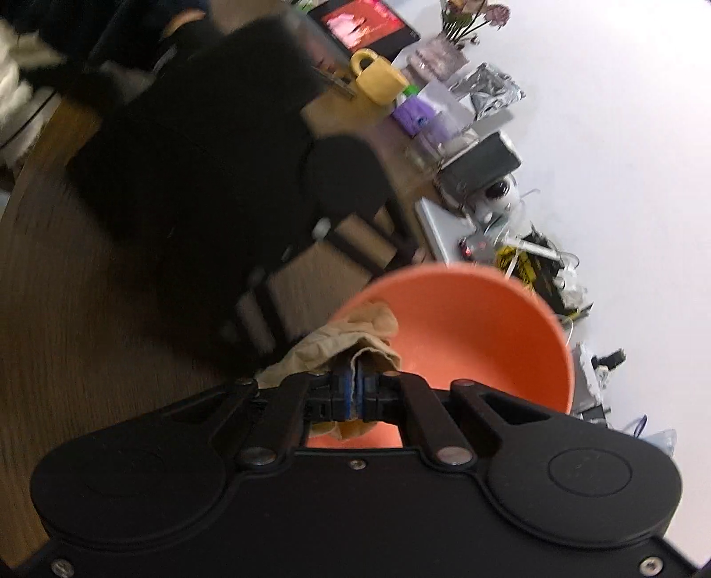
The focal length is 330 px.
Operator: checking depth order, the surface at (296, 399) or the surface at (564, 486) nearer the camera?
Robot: surface at (564, 486)
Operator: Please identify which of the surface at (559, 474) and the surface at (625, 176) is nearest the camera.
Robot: surface at (559, 474)
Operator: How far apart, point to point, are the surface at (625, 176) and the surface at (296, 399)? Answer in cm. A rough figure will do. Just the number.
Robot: 81
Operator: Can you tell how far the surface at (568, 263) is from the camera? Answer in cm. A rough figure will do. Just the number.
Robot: 62
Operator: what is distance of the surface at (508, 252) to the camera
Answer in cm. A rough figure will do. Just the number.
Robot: 60
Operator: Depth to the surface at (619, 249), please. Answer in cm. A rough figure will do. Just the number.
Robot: 54
